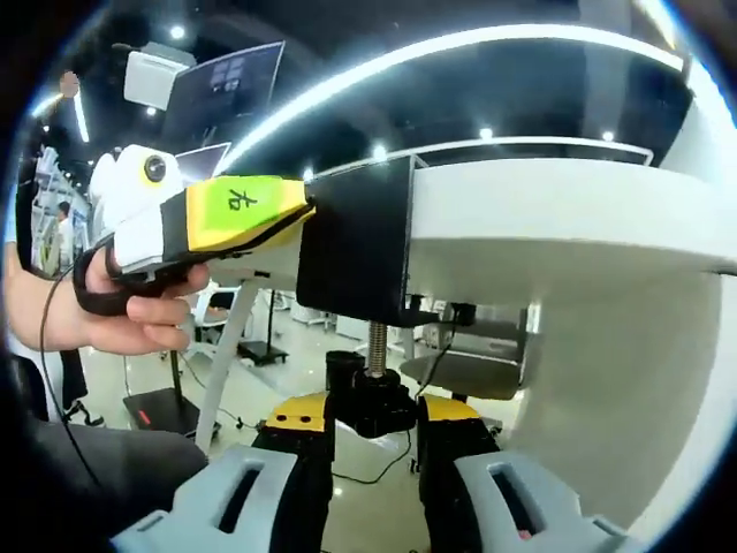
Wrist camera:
[INFO] distance the black fixture at [356, 239] to the threaded screw at [375, 342]: 1.8 inches.
[INFO] the black fixture at [356, 239] depth from viewpoint: 3.0 inches.
[INFO] range offset the threaded screw at [375, 342] behind the white desk at [554, 207]: 2.0 inches.
[INFO] measured depth of the black knob at [372, 403]: 3.7 inches.
[INFO] spatial distance the black knob at [372, 403] to the white desk at [554, 207]: 3.8 inches.
[INFO] the spot at [403, 464] camera range: 30.2 inches.
[INFO] farther from lens, the spot at [260, 196] or the spot at [392, 340]: The spot at [392, 340].
[INFO] depth reading for the spot at [396, 447]: 35.4 inches.
